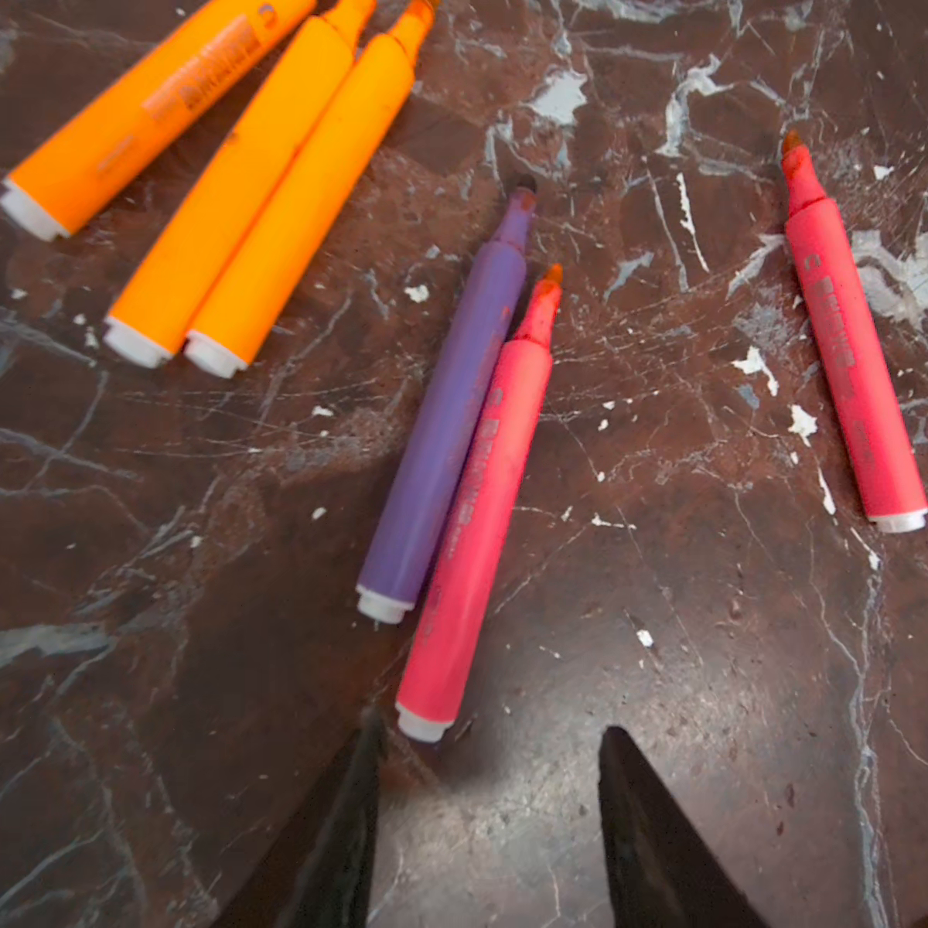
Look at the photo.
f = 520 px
**Question:** Checking: how far is the purple pen located at (417, 507) from the pink-red marker pen located at (860, 384)?
(1) 7 cm
(2) 14 cm
(3) 4 cm
**Answer:** 2

